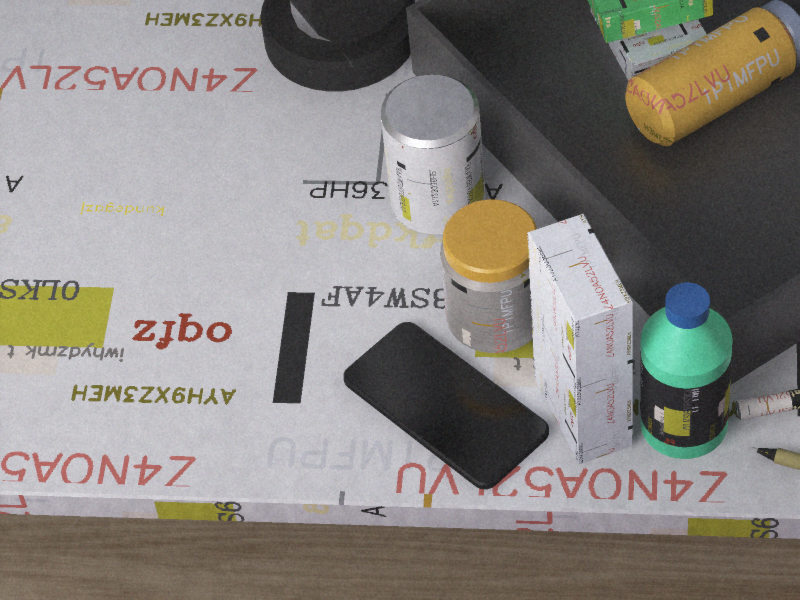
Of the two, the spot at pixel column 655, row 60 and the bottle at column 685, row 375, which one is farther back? spot at pixel column 655, row 60
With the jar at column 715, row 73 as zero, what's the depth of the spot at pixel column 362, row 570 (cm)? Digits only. 71
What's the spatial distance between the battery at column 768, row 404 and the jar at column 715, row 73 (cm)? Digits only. 29
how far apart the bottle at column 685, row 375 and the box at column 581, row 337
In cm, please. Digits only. 9
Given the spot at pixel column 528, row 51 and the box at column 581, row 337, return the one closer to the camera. box at column 581, row 337
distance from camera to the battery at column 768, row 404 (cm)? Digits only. 182
